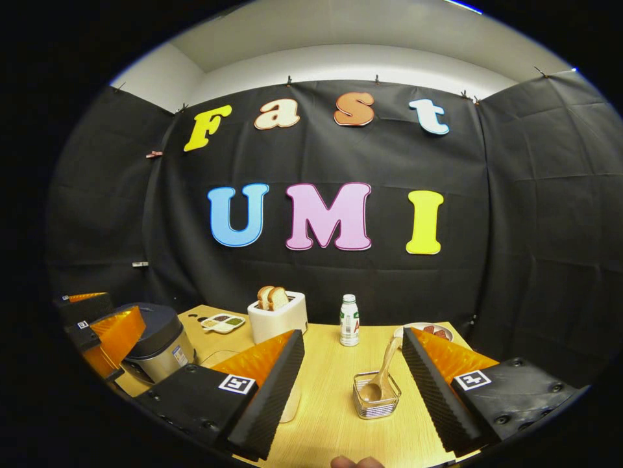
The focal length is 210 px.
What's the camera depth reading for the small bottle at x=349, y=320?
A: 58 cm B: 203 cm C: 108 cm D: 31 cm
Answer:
A
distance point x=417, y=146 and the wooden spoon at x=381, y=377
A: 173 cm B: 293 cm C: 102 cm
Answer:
C
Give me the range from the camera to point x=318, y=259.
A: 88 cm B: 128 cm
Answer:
A
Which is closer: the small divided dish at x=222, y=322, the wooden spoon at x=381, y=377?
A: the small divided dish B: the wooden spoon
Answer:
B
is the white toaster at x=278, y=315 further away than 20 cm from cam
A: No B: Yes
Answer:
B
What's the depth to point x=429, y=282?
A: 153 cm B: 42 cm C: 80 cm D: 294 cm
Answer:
C
